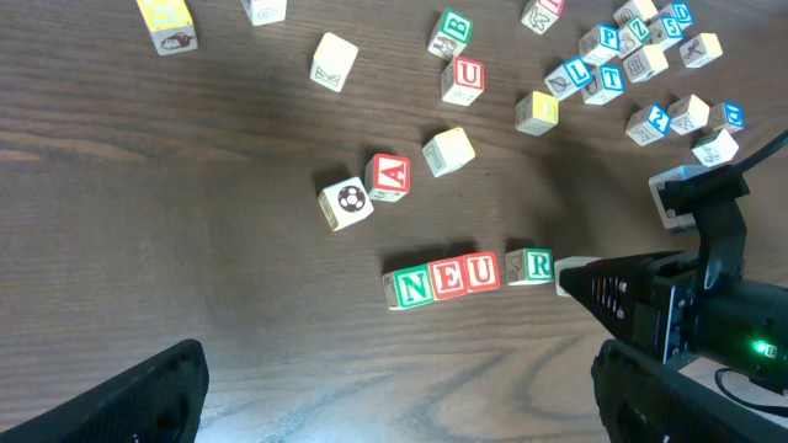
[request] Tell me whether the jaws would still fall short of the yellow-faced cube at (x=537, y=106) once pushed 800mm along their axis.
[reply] no
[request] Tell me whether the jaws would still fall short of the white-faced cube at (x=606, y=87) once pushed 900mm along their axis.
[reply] no
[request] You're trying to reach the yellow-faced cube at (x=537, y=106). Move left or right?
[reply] The answer is right.
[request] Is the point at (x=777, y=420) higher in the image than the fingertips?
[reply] No.
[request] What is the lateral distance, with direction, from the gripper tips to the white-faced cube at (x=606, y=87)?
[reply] For the white-faced cube at (x=606, y=87): 22.3cm to the right.
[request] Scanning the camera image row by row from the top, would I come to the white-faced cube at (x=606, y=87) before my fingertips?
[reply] Yes.
